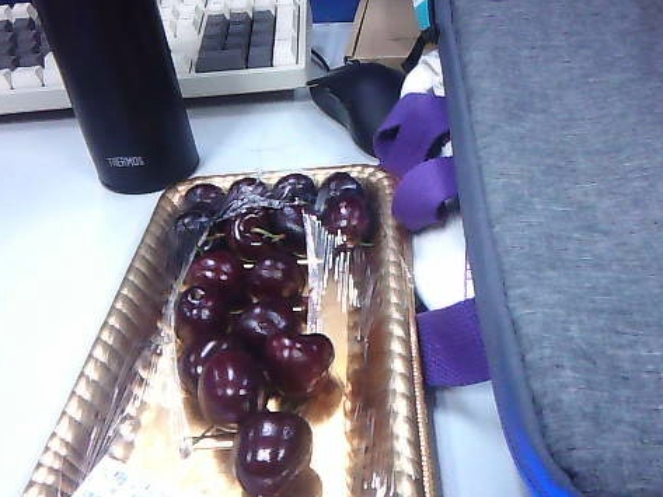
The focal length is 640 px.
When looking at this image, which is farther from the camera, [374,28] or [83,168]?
[374,28]

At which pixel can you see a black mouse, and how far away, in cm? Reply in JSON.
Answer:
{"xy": [353, 91], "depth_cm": 45.5}

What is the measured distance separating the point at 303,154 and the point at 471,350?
244mm

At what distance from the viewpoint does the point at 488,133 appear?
28.9 cm

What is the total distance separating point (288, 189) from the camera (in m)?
0.34

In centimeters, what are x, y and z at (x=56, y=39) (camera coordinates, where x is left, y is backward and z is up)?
(15.0, -36.8, 11.4)

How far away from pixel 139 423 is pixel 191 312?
4.9cm

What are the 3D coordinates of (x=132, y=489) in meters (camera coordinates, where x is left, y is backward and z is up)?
(0.071, -0.235, -0.087)

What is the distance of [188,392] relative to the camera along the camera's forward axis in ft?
0.90

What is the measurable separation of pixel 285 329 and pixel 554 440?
0.13m

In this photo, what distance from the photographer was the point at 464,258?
0.978 feet

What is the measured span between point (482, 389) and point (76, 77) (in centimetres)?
28.5

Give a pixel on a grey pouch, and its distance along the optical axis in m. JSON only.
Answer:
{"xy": [627, 212], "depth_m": 0.240}

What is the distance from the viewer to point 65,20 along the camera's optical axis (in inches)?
14.12

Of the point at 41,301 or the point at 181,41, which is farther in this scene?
the point at 181,41

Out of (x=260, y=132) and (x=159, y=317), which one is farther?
(x=260, y=132)

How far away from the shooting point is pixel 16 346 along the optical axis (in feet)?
1.07

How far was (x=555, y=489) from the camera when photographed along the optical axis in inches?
6.15

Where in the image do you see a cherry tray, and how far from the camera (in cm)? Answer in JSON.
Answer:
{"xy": [388, 493], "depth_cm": 21.5}

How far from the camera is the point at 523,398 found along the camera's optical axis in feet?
0.58
